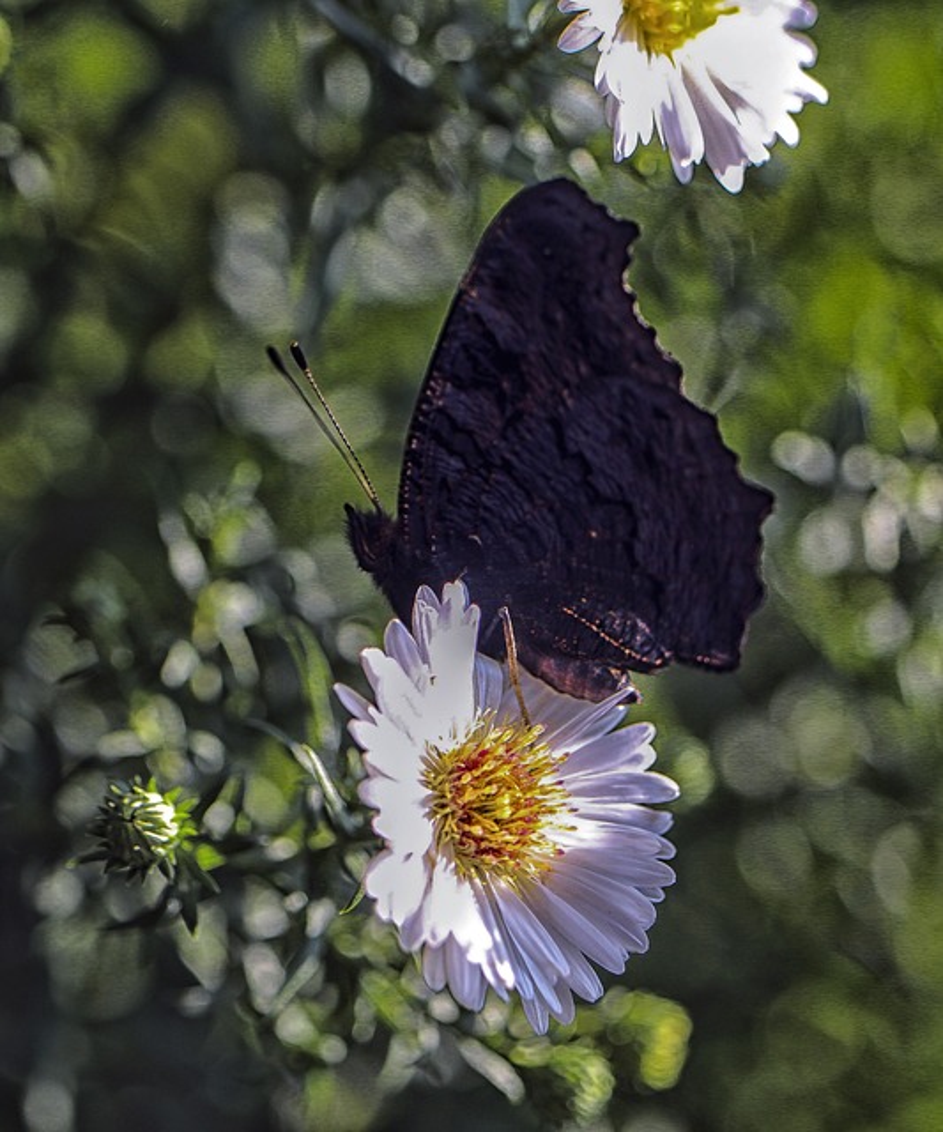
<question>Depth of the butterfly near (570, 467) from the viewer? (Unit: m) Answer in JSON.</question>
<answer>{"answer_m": 0.138}</answer>
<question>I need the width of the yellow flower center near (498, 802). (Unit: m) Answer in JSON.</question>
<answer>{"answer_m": 0.012}</answer>
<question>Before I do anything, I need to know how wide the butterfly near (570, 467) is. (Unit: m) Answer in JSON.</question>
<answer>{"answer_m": 0.027}</answer>
